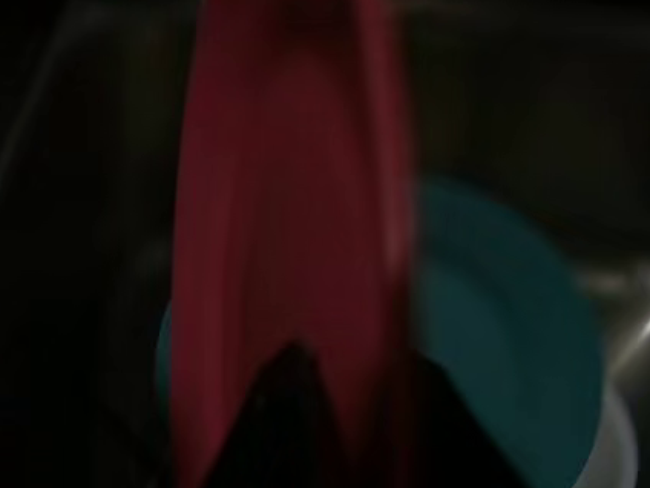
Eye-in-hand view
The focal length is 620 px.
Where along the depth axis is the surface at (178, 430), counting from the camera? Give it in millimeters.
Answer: 216
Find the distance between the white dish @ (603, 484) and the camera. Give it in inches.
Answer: 13.6
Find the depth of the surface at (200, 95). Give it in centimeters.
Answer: 20.2
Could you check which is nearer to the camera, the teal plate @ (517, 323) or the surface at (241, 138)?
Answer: surface at (241, 138)
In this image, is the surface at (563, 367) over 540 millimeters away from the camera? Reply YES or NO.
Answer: NO
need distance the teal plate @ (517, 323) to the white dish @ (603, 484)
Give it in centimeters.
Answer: 12.1
